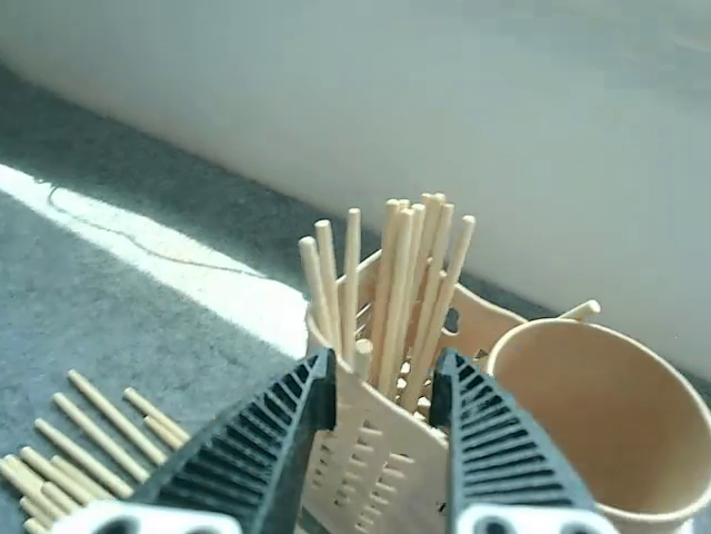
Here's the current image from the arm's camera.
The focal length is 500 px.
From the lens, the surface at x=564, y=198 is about 39 cm away.
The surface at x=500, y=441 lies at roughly 9 cm from the camera.
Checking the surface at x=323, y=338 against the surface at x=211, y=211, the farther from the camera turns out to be the surface at x=211, y=211.
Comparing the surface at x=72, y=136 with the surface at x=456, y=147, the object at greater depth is the surface at x=72, y=136.
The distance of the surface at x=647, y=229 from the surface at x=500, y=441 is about 35 cm.
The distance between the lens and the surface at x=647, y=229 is 38 cm.
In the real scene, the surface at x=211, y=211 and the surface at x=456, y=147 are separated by 23 cm, point to point.
